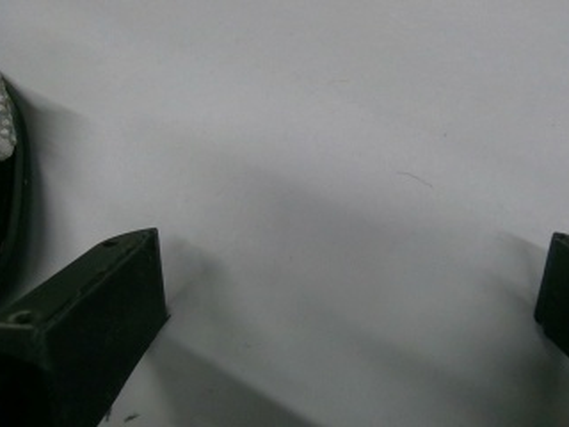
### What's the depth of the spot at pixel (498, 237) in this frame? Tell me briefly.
Roughly 10.7 centimeters from the viewpoint.

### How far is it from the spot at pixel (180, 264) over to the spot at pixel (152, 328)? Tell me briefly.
Just about 3.2 centimeters.

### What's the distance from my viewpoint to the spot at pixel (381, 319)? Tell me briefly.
Estimated at 10.0 centimeters.

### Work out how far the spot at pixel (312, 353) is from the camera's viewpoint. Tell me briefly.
The depth is 9.8 centimeters.

